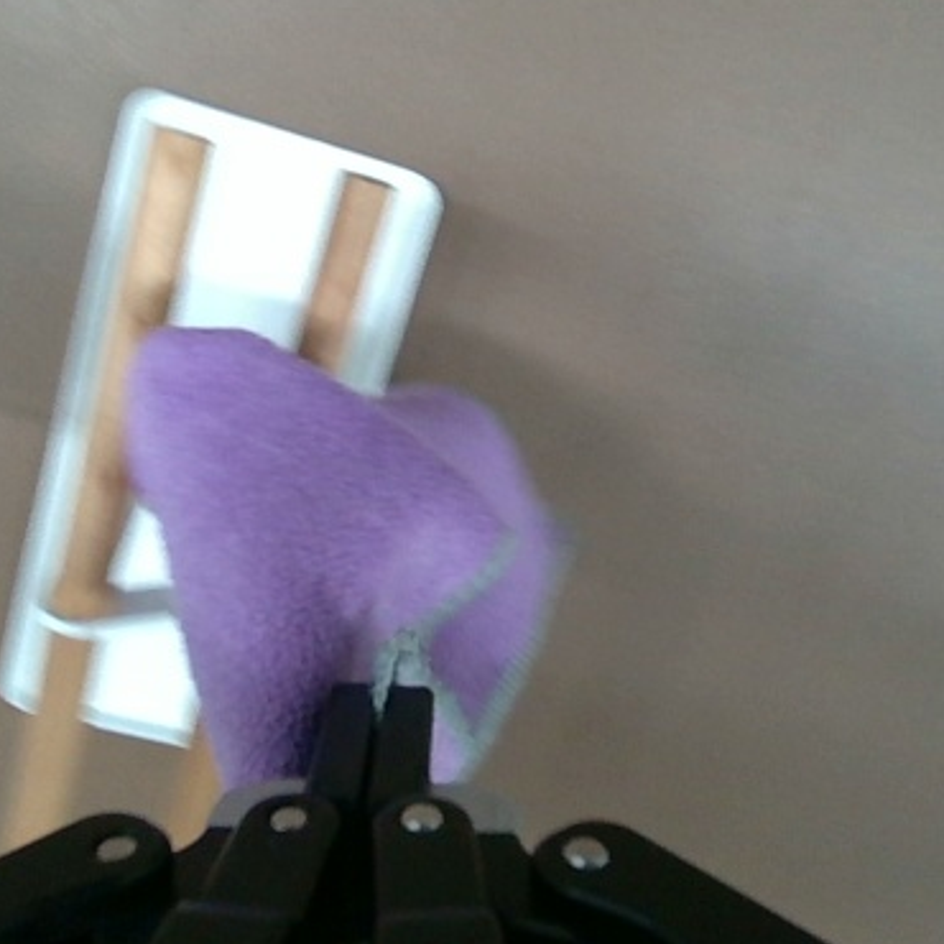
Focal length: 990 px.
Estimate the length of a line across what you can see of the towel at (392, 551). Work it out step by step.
Physical span ≈ 7.5 cm
Endpoints: (170, 559), (560, 545)
Span in the image = sqrt((560 - 170)^2 + (559 - 545)^2) = 390 px
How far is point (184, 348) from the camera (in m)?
0.201
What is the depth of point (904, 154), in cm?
35.4
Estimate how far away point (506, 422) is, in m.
0.372
